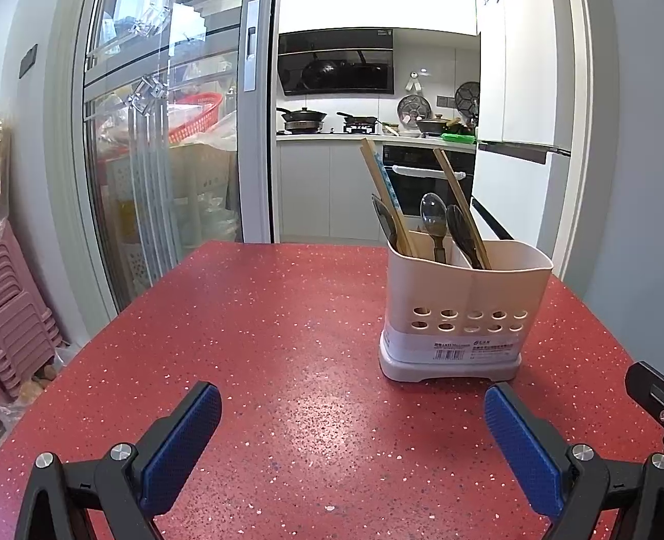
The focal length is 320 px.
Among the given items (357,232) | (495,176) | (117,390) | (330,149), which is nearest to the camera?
(117,390)

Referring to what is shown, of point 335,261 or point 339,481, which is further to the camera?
point 335,261

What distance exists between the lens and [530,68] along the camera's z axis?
0.603 meters

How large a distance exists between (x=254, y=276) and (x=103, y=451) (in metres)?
0.370

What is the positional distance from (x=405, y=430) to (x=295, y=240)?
209.2 centimetres

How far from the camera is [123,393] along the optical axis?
0.269 m

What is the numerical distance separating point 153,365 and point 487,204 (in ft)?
3.964

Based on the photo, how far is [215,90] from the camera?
612 millimetres

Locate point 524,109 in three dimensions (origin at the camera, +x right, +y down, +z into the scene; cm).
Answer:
(52.7, -46.3, 68.8)

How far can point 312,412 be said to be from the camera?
264mm

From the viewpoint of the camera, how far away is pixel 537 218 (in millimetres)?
634

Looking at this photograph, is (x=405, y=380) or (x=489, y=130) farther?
(x=489, y=130)

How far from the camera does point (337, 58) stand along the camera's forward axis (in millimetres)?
2095

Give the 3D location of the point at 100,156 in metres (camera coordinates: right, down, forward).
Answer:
(-0.742, -0.373, 0.767)

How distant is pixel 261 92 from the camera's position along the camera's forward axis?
56.6 centimetres

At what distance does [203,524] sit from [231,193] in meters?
0.843

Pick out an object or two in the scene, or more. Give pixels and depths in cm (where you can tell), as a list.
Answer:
- glass sliding door [164,136]
- counter [272,352]: 34.3 cm

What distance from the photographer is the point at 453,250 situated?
298mm
